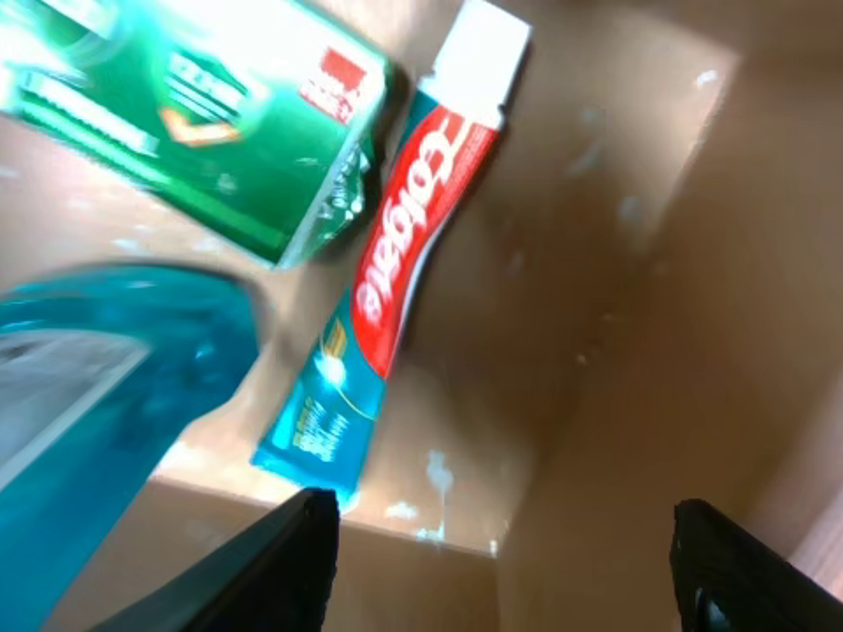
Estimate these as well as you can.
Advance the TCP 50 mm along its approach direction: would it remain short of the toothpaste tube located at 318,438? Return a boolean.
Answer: True
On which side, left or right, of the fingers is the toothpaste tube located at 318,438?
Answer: Left.
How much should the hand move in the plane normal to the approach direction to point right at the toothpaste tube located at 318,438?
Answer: Left 54 mm; down 34 mm.
